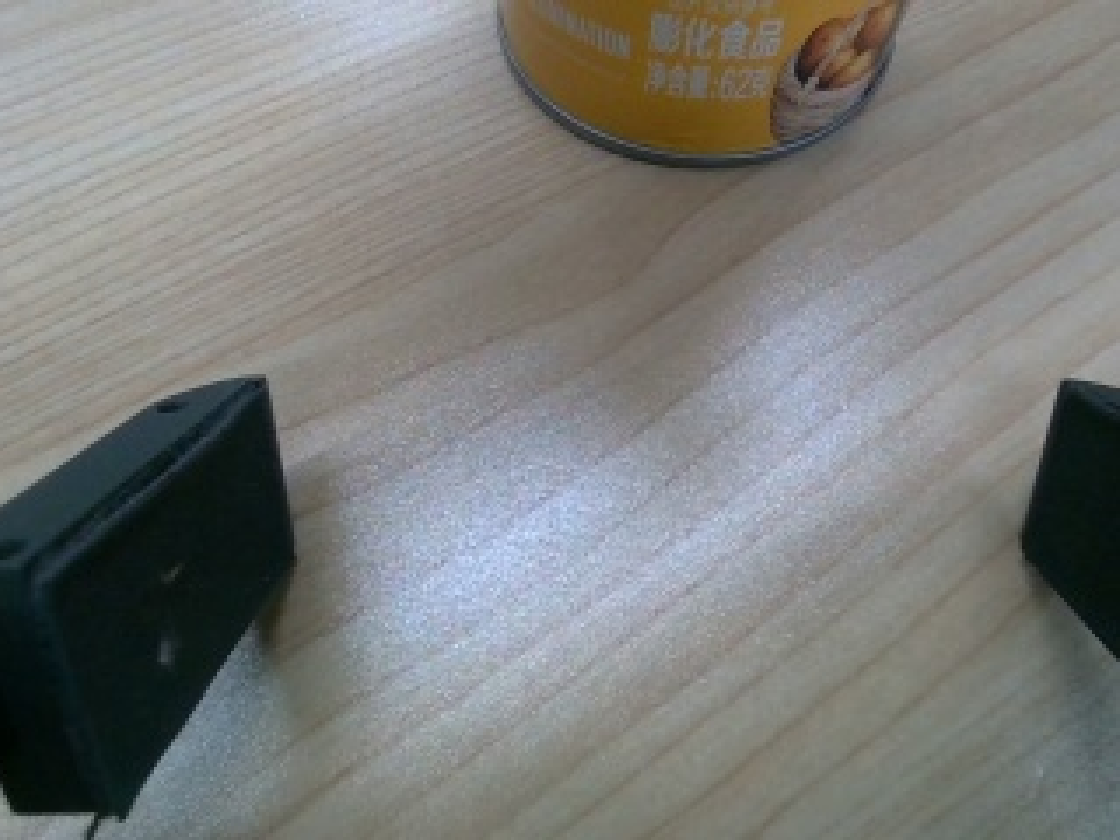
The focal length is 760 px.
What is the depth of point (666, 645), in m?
0.09
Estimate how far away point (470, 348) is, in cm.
10.8
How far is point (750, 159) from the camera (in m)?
0.12
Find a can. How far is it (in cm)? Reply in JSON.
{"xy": [698, 82], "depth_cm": 10.7}
